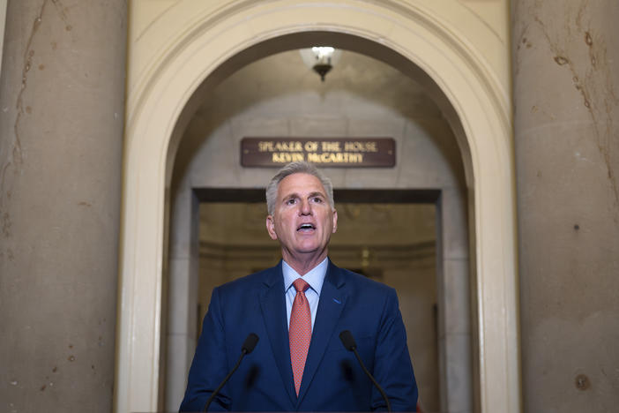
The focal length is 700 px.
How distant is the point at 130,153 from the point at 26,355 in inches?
47.7

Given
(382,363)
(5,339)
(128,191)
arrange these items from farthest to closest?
(128,191)
(5,339)
(382,363)

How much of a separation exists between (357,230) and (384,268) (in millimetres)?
737

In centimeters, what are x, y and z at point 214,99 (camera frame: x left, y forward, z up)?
(78, 576, 88)

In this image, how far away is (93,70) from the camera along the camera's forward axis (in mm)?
3539

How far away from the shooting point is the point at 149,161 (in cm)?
385

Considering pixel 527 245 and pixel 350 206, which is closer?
pixel 527 245

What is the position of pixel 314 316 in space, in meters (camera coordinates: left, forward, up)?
(-0.02, 2.50, -0.39)

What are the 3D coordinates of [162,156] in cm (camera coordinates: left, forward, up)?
(81, 386, 27)

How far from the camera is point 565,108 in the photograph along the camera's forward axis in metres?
3.44

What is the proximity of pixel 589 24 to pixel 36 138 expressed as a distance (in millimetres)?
2775

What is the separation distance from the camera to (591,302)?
325cm

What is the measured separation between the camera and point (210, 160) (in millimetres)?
5660

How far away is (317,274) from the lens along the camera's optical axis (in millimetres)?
2561

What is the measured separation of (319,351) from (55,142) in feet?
5.96

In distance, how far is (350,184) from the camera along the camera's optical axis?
5.65m

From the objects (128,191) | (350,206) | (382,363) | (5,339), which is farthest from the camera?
(350,206)

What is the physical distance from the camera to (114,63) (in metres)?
3.66

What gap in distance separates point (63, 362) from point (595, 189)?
2621mm

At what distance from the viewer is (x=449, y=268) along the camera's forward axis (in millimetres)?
5605

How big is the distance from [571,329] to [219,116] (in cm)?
340

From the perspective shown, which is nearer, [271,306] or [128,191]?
[271,306]

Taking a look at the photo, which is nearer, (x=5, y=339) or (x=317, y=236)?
(x=317, y=236)
